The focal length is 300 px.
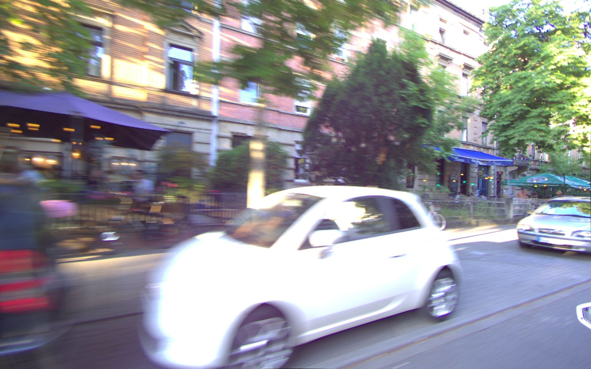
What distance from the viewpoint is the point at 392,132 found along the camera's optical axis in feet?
36.1

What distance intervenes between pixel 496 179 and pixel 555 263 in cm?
2542

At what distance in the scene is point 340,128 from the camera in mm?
10937

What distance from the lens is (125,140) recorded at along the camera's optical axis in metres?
11.0

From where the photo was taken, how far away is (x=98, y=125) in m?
9.91

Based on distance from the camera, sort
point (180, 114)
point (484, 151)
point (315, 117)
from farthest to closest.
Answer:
point (484, 151) > point (180, 114) > point (315, 117)

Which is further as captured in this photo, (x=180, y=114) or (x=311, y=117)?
(x=180, y=114)

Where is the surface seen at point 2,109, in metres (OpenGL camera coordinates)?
(-7.40, 1.86, -7.59)

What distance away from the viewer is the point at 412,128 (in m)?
9.64

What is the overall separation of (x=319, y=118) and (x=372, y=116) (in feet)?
8.05

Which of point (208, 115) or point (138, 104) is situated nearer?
point (138, 104)

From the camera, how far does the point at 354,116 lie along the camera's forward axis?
872 centimetres

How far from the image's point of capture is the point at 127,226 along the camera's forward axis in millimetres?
6470

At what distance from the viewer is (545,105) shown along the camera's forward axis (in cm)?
1305

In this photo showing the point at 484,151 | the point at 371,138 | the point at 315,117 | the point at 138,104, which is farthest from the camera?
the point at 484,151

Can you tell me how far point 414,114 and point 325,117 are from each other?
309 cm

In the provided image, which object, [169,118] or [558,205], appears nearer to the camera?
[558,205]

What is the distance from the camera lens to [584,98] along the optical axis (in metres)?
12.9

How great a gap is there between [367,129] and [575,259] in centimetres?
625

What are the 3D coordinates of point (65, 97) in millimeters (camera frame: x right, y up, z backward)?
(-5922, 2188, -7727)

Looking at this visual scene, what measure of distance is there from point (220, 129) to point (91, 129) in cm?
626

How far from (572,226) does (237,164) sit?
27.4 feet

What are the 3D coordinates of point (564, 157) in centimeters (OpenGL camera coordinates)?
(2687, 282, -3048)
